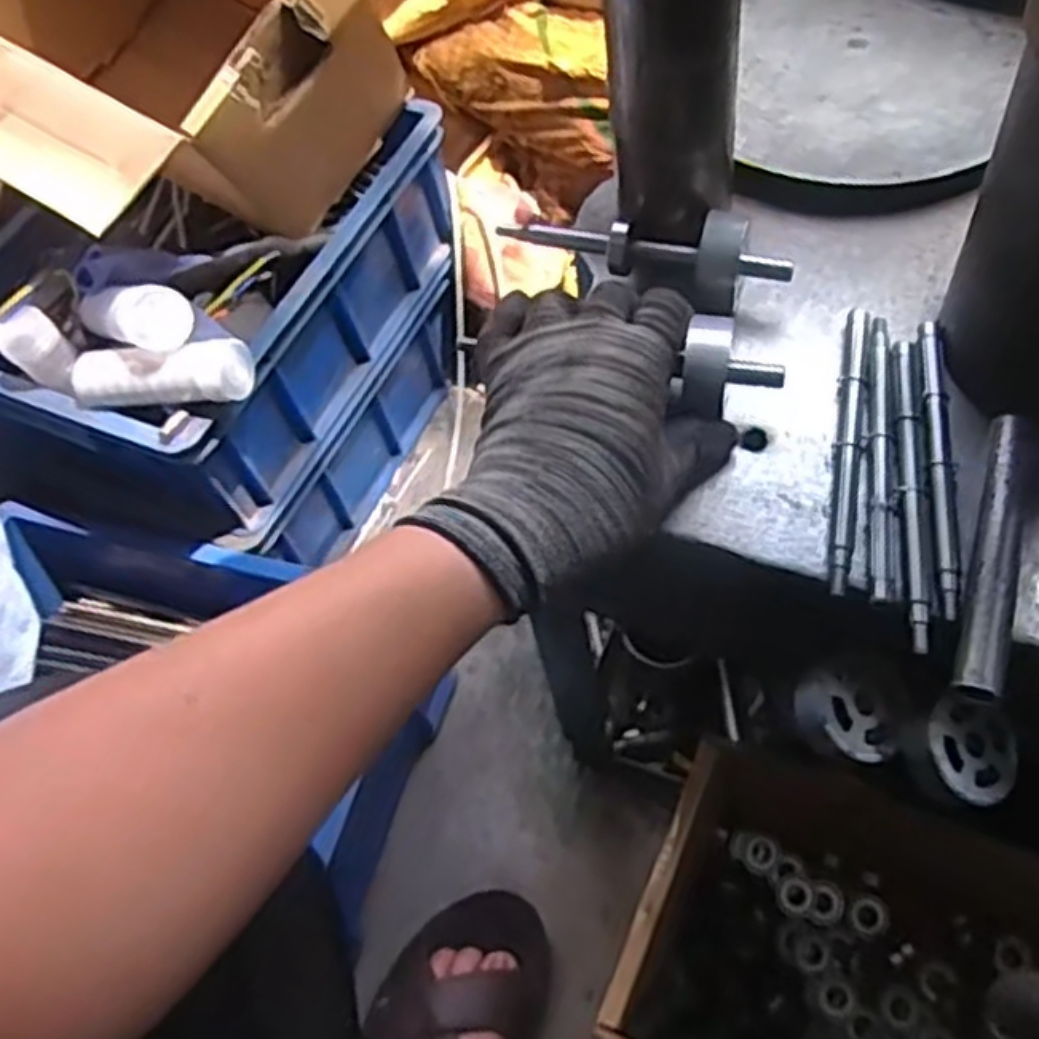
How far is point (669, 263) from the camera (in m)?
0.516
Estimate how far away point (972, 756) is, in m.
0.463
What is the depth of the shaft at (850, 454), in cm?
48.7
